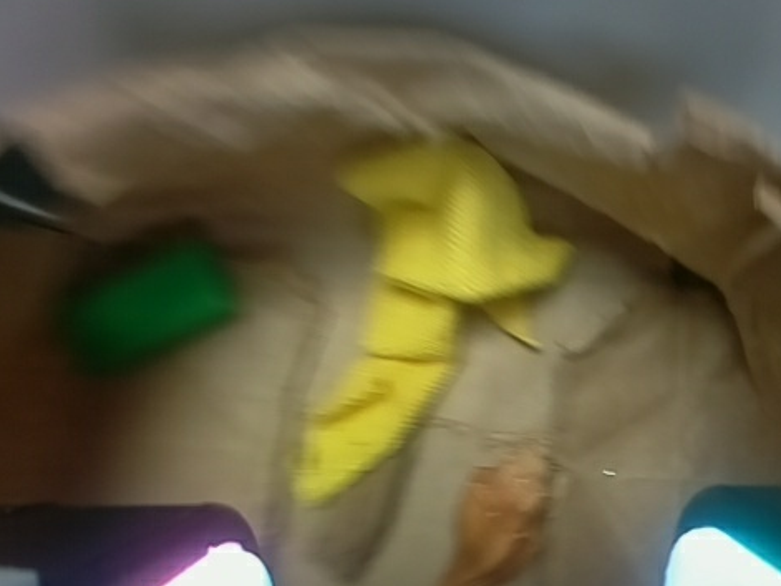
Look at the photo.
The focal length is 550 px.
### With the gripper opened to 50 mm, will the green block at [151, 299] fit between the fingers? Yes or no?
yes

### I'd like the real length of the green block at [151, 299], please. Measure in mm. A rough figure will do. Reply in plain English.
Around 67 mm, longest side.

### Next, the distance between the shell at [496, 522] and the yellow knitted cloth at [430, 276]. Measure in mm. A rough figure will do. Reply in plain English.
About 86 mm.

